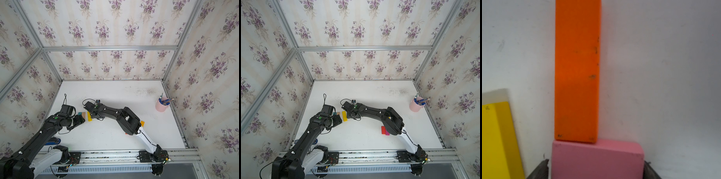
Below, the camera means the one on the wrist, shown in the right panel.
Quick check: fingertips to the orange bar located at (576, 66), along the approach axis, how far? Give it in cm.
1.6 cm
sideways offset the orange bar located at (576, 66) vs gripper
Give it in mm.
13 mm to the left
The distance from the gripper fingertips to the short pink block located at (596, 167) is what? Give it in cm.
1.6 cm
